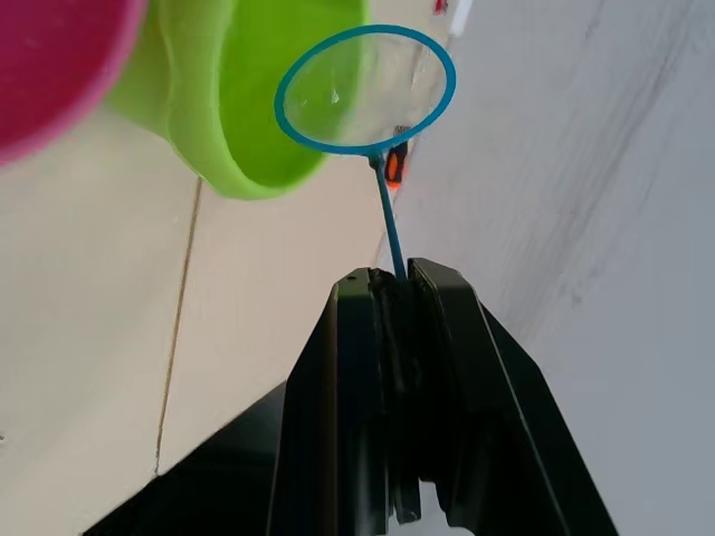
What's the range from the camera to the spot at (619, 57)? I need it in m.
0.515 metres
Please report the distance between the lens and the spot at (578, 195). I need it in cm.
56.7 centimetres
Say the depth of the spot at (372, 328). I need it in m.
0.067 metres
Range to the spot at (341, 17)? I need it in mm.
204 millimetres
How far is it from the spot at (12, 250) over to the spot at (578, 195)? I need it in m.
0.586 metres
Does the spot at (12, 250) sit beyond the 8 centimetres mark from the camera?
yep
